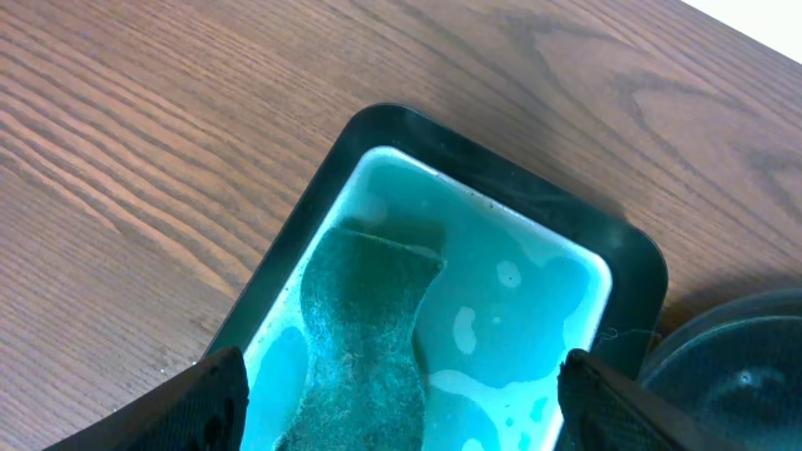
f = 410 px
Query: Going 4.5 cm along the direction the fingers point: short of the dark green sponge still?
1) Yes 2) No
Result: 1)
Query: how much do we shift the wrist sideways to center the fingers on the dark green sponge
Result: 1.7 cm left
